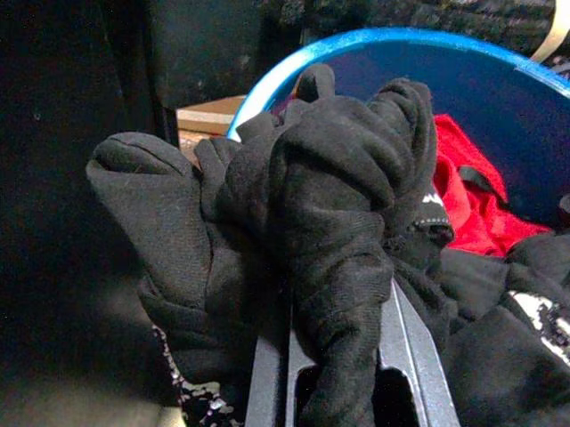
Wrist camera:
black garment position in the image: (329, 223)
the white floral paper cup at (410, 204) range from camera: Can't see any white floral paper cup.
